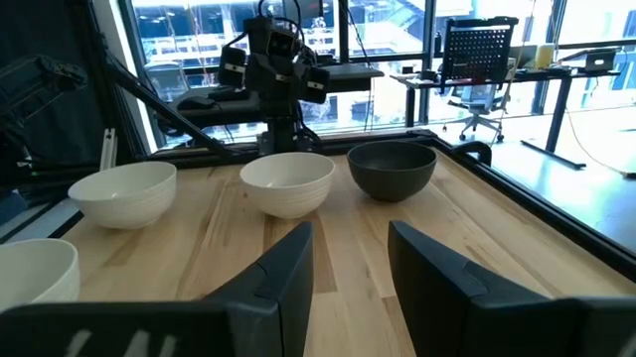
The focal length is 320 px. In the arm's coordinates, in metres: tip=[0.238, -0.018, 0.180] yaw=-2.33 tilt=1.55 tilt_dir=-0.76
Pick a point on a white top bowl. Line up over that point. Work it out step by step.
White top bowl: pixel (38, 261)
Spot straight below the gripper: below the picture
Gap right in the picture ≈ -0.330 m
Gap up in the picture ≈ 0.197 m
Picture right, in the arm's axes = (cos(yaw), sin(yaw)) = (cos(-2.33), sin(-2.33)) = (-0.688, -0.725)
Picture up, in the arm's axes = (-sin(yaw), cos(yaw)) = (0.725, -0.688)
Move = gap right * picture right + gap up * picture up = -0.330 * (-0.688, -0.725) + 0.197 * (0.725, -0.688) = (0.370, 0.104) m
New position = tip + move = (0.238, -0.018) + (0.370, 0.104) = (0.608, 0.086) m
Length of the move = sqrt(0.370^2 + 0.104^2) = 0.384 m
Lined up already (within 0.02 m)? 0.384 >= 0.02, so no
